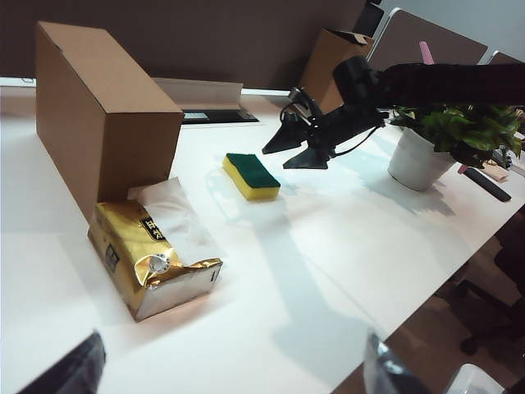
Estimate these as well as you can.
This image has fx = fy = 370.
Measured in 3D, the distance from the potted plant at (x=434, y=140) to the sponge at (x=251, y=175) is 46.4 cm.
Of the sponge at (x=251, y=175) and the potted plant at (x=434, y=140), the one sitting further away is the potted plant.
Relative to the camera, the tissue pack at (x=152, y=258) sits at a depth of 40.0 cm.
